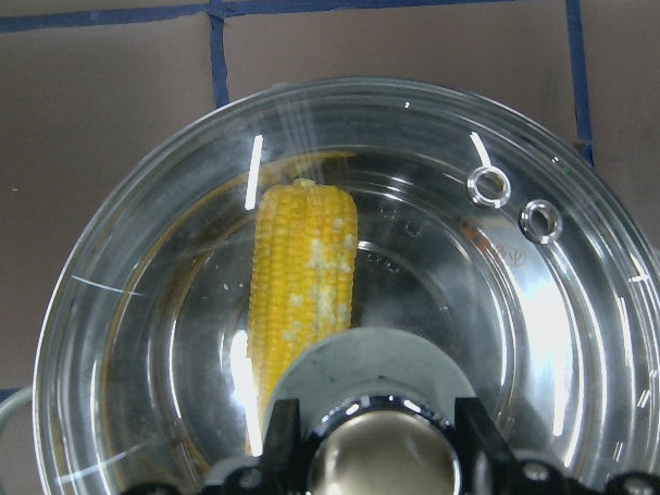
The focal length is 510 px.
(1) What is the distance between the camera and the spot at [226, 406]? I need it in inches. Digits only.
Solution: 10.9
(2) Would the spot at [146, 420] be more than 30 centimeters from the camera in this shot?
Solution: No.
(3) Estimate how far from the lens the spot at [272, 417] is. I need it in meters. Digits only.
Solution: 0.145
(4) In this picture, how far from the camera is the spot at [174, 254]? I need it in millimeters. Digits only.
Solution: 223
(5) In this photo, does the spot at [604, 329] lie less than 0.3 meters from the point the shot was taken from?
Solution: Yes.
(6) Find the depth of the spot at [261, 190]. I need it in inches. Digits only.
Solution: 9.1
